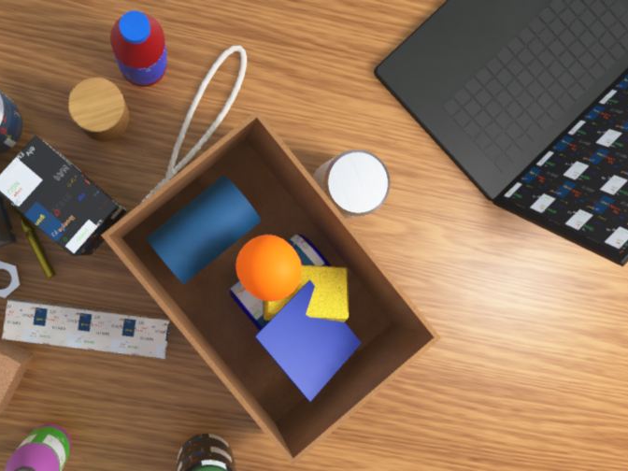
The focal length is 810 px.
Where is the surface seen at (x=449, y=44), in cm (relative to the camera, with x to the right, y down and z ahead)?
(16.7, -23.7, 101.0)

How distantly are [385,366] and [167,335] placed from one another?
253mm

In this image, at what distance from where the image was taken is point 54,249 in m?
0.942

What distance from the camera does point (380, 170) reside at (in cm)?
89.3

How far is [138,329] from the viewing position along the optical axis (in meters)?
0.919

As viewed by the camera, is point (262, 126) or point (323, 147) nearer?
point (262, 126)

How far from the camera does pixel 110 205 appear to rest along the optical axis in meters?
0.792

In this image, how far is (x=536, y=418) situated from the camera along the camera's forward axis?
1.034 metres

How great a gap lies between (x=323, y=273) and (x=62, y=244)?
281 mm

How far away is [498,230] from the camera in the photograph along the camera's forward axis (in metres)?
1.029

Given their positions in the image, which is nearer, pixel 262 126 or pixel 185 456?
pixel 262 126

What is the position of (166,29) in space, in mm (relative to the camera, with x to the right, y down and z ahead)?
(-177, -249, 967)

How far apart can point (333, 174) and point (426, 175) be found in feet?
0.582

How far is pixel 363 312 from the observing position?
3.271 ft

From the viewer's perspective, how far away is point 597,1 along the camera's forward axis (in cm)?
104.1

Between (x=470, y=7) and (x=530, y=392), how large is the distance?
0.488 metres

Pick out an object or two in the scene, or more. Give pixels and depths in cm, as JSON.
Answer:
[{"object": "mug", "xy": [204, 229], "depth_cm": 86.6}, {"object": "bottle", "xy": [139, 49], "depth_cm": 82.4}, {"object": "box", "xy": [58, 198], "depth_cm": 78.4}]

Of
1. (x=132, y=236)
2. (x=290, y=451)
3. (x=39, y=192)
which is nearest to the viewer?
(x=39, y=192)
